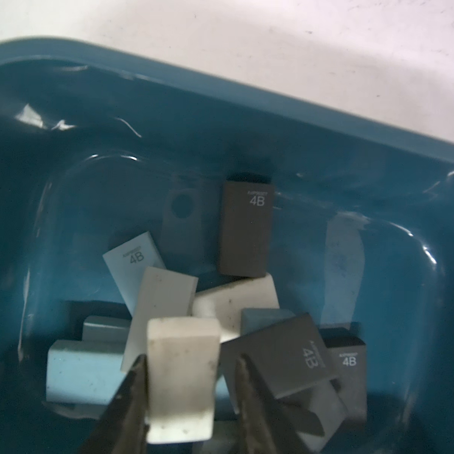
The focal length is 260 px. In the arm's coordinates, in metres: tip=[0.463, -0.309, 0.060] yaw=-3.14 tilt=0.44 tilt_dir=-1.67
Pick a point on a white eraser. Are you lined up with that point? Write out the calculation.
White eraser: at (180, 392)
Where the gripper would land: (194, 367)
Error right in the image ≈ -0.005 m
Error up in the image ≈ 0.000 m
Image right, in the arm's axes = (cos(yaw), sin(yaw)) = (cos(-3.14), sin(-3.14)) = (-1.000, -0.002)
Image up, in the arm's axes = (-sin(yaw), cos(yaw)) = (0.002, -1.000)
Move = error right × image right + error up × image up = -0.005 × (-1.000, -0.002) + 0.000 × (0.002, -1.000) = (0.005, 0.000) m
New position = tip + move = (0.463, -0.309) + (0.005, 0.000) = (0.468, -0.309) m
Length of the move = √(0.005² + 0.000²) = 0.005 m
Lined up (within 0.02 m)? 0.005 < 0.02, so yes
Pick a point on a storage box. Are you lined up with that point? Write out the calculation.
Storage box: at (307, 114)
Where the gripper would land: (194, 367)
Error right in the image ≈ 0.030 m
Error up in the image ≈ 0.080 m
Image right, in the arm's axes = (cos(yaw), sin(yaw)) = (cos(-3.14), sin(-3.14)) = (-1.000, -0.002)
Image up, in the arm's axes = (-sin(yaw), cos(yaw)) = (0.002, -1.000)
Move = error right × image right + error up × image up = 0.030 × (-1.000, -0.002) + 0.080 × (0.002, -1.000) = (-0.030, -0.080) m
New position = tip + move = (0.463, -0.309) + (-0.030, -0.080) = (0.433, -0.389) m
Length of the move = √((-0.030)² + (-0.080)²) = 0.085 m
Lined up (within 0.02 m)? 0.085 ≥ 0.02, so no
